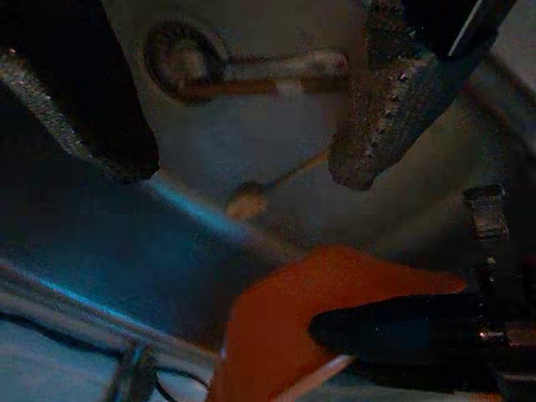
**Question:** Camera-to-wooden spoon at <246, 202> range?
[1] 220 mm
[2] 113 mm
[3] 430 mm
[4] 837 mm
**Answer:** [3]

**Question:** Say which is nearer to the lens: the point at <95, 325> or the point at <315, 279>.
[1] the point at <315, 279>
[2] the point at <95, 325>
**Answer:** [1]

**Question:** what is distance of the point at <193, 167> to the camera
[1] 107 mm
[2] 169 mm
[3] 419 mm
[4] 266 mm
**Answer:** [3]

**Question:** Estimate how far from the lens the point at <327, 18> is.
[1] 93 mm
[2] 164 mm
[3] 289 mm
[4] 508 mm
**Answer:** [3]

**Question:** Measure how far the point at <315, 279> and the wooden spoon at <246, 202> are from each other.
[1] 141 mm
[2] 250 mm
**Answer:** [2]

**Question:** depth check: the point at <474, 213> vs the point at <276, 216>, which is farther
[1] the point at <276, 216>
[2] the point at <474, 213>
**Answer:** [1]

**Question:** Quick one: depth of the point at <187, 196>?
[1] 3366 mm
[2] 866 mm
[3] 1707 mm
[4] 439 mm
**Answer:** [4]

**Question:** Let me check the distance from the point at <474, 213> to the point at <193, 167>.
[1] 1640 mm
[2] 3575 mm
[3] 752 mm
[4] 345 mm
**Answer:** [4]

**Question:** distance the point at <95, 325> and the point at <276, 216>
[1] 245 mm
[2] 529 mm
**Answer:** [1]

